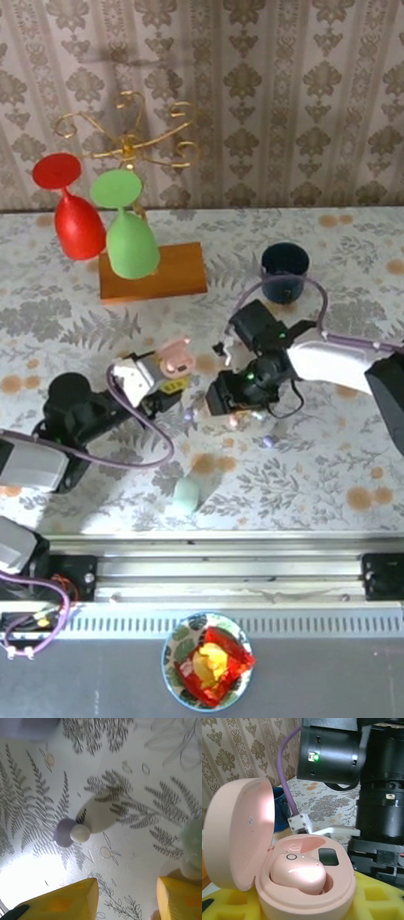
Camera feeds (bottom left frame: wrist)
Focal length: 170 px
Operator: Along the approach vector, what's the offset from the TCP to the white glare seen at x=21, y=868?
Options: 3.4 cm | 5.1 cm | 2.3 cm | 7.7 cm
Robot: 7.7 cm
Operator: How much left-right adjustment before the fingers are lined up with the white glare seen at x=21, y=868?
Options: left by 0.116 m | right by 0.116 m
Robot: left by 0.116 m
